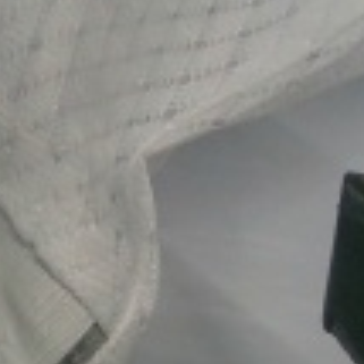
Tell me how far into the scene the spot at pixel [188, 205] sits, measured from the camera.
A) 4 cm B) 8 cm C) 2 cm D) 15 cm
D)
For this image, determine the depth of the spot at pixel [321, 110].
A) 41 cm B) 26 cm C) 17 cm D) 11 cm
C)
How far is it from the spot at pixel [185, 328] over to the spot at pixel [232, 158]?
A) 2 cm B) 4 cm C) 8 cm D) 6 cm
B)
